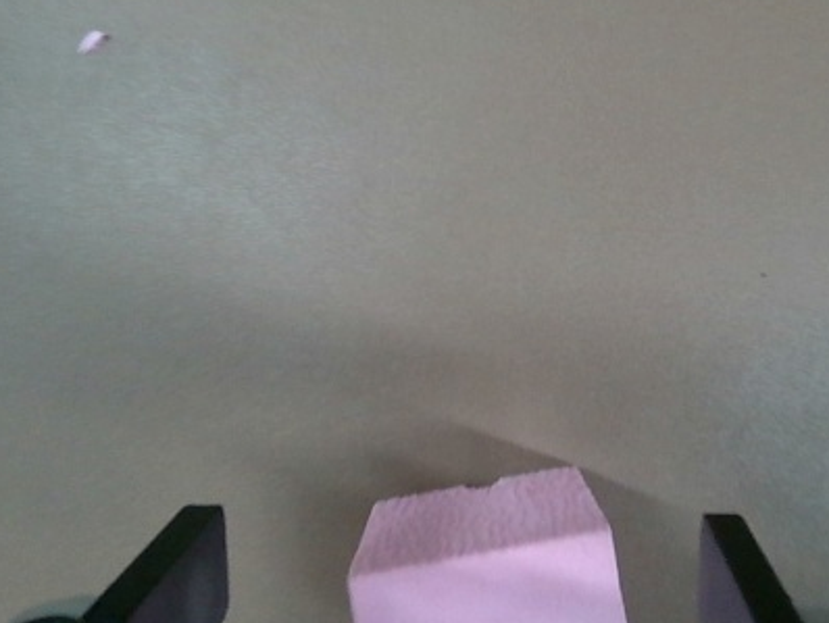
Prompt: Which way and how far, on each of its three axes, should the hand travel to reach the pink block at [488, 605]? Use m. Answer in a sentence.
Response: Relative to the jaws and in their own frame, the pink block at [488, 605] is 0.005 m right, 0.017 m down and 0.012 m forward.

